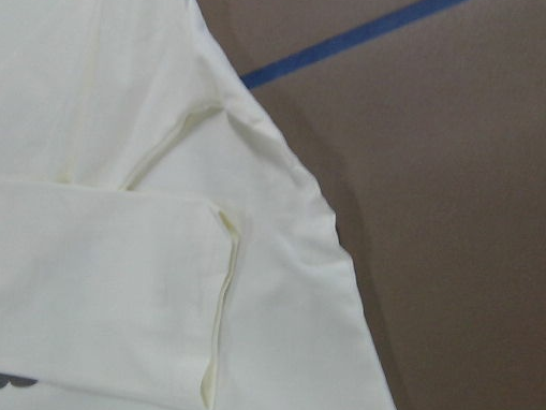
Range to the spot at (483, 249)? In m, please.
0.230 metres.
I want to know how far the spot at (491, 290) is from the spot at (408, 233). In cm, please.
4.7 centimetres.
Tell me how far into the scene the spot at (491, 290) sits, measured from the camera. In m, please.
0.226 metres.
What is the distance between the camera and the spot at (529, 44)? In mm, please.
235 millimetres.
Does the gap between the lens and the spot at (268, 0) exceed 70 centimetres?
No.
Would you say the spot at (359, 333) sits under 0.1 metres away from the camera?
No.
